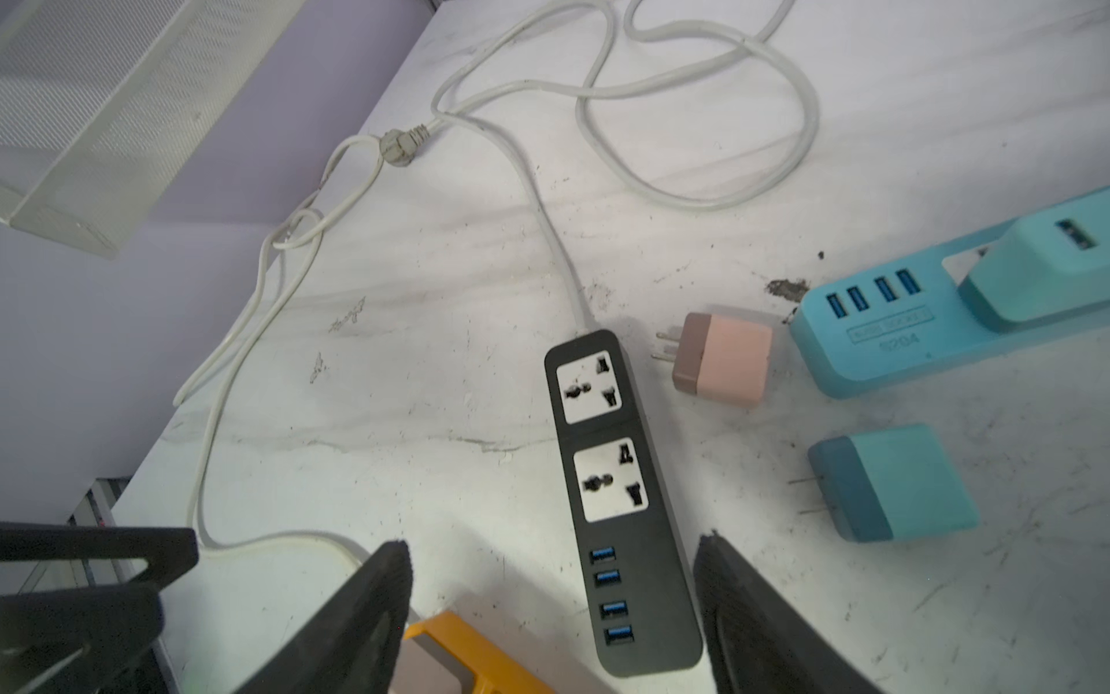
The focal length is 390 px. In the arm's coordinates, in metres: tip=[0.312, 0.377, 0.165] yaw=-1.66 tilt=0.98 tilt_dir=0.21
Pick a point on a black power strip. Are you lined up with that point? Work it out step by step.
Black power strip: at (630, 555)
Where the gripper would land if it went straight down: (636, 546)
Gap right in the picture ≈ -0.004 m
Gap up in the picture ≈ -0.003 m
Picture right, in the arm's axes = (cos(yaw), sin(yaw)) = (cos(-1.66), sin(-1.66)) = (-0.089, -0.996)
Picture up, in the arm's axes = (-sin(yaw), cos(yaw)) = (0.996, -0.089)
Move = gap right × picture right + gap up × picture up = -0.004 × (-0.089, -0.996) + (-0.003) × (0.996, -0.089) = (-0.003, 0.004) m
Goal = tip + move = (0.312, 0.377) + (-0.003, 0.004) = (0.309, 0.381) m
Length of the move = √((-0.003)² + 0.004²) = 0.005 m
Lined up (within 0.02 m)? 0.005 < 0.02, so yes
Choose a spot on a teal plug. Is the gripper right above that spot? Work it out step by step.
Teal plug: at (892, 487)
Where the gripper would land if it went straight down: (636, 546)
Gap right in the picture ≈ 0.110 m
Gap up in the picture ≈ 0.022 m
Picture right, in the arm's axes = (cos(yaw), sin(yaw)) = (cos(-1.66), sin(-1.66)) = (-0.089, -0.996)
Picture up, in the arm's axes = (-sin(yaw), cos(yaw)) = (0.996, -0.089)
Move = gap right × picture right + gap up × picture up = 0.110 × (-0.089, -0.996) + 0.022 × (0.996, -0.089) = (0.012, -0.112) m
Goal = tip + move = (0.312, 0.377) + (0.012, -0.112) = (0.324, 0.265) m
Length of the move = √(0.012² + (-0.112)²) = 0.113 m
Lined up (within 0.02 m)? 0.113 ≥ 0.02, so no
